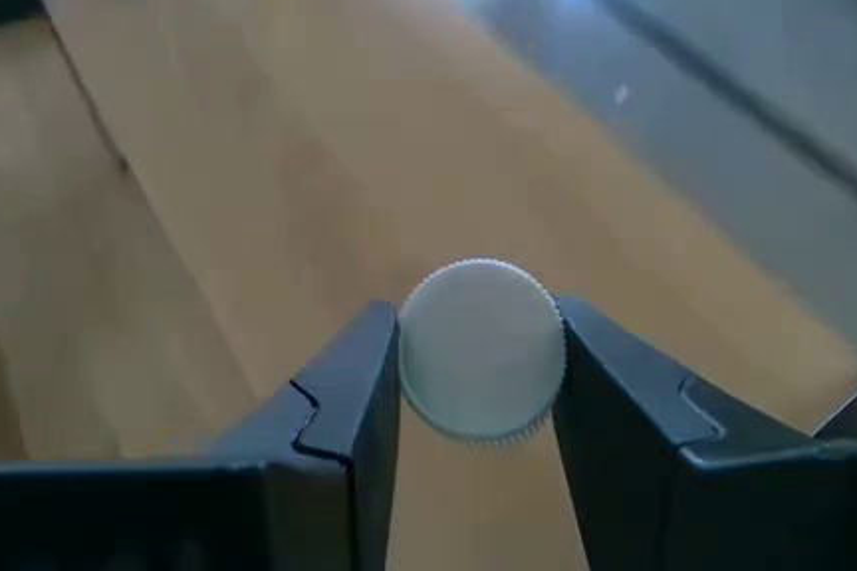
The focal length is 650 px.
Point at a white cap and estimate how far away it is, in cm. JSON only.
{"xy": [483, 324], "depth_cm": 9.8}
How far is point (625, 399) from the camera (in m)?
0.071
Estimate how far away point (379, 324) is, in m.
0.095
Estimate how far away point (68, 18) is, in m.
0.344
